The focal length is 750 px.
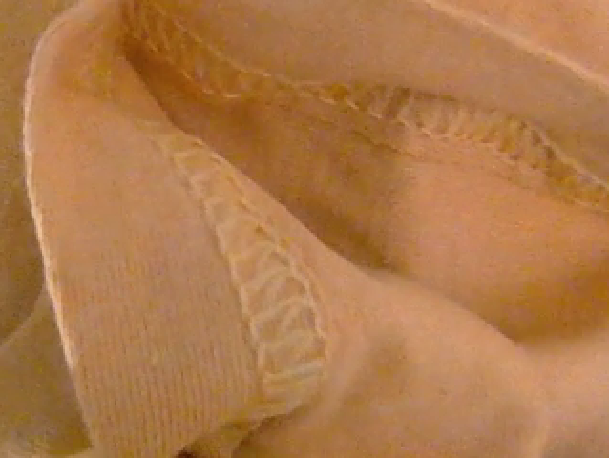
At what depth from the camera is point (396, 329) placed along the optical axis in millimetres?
92

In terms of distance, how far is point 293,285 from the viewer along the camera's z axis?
8.2cm

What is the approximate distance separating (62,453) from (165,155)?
0.04m

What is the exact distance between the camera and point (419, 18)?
93 millimetres

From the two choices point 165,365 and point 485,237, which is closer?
point 165,365

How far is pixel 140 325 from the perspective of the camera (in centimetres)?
7.7

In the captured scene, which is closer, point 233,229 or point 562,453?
point 233,229

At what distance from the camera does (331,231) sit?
0.325ft

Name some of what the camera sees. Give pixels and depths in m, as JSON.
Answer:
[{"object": "yellow cloth", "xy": [168, 302], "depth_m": 0.079}]

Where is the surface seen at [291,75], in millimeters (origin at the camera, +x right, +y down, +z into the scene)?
(-2, -19, 95)

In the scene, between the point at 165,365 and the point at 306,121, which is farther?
the point at 306,121

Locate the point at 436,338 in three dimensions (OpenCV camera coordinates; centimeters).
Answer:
(1.6, 1.3, 9.4)

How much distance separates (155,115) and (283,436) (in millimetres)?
41

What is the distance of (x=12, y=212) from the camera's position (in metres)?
0.09

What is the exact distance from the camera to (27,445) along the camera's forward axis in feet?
0.28

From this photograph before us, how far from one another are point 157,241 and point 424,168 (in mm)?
40

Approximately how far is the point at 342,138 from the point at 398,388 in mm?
32

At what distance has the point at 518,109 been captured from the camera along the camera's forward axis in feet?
0.33
